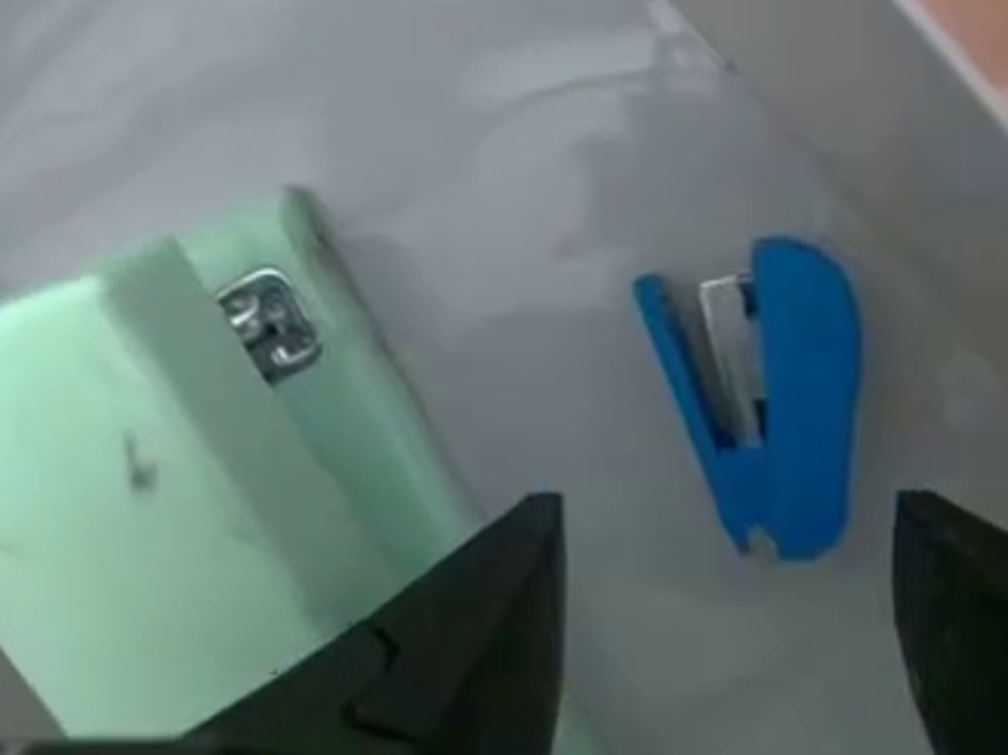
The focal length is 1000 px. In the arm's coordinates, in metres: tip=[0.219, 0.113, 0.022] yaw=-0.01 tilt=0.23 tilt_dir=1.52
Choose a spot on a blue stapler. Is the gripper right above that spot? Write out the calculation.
Blue stapler: pixel (784, 328)
Spot straight below the gripper: (703, 467)
Gap right in the image ≈ 0.011 m
Gap up in the image ≈ 0.020 m
Image right, in the arm's axes = (cos(yaw), sin(yaw)) = (cos(-0.01), sin(-0.01)) = (1.000, -0.010)
Image up, in the arm's axes = (-sin(yaw), cos(yaw)) = (0.010, 1.000)
Move = gap right × image right + gap up × image up = 0.011 × (1.000, -0.010) + 0.020 × (0.010, 1.000) = (0.011, 0.020) m
New position = tip + move = (0.219, 0.113) + (0.011, 0.020) = (0.230, 0.133) m
Length of the move = √(0.011² + 0.020²) = 0.023 m
Lined up (within 0.02 m)? 0.023 ≥ 0.02, so no
